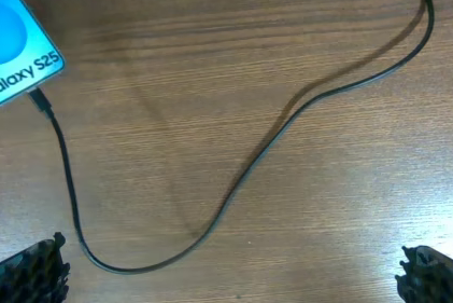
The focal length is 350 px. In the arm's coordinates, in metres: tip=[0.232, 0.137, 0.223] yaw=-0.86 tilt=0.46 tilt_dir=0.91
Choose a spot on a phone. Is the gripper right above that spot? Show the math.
Phone: at (3, 54)
Spot straight below the gripper: (257, 177)
Error right in the image ≈ -0.198 m
Error up in the image ≈ 0.102 m
Image right, in the arm's axes = (cos(yaw), sin(yaw)) = (cos(-0.86), sin(-0.86)) = (0.652, -0.758)
Image up, in the arm's axes = (-sin(yaw), cos(yaw)) = (0.758, 0.652)
Move = error right × image right + error up × image up = -0.198 × (0.652, -0.758) + 0.102 × (0.758, 0.652) = (-0.052, 0.217) m
Target = tip + move = (0.232, 0.137) + (-0.052, 0.217) = (0.180, 0.354) m
Distance to move = √((-0.052)² + 0.217²) = 0.223 m
Lined up (within 0.02 m)? 0.223 ≥ 0.02, so no
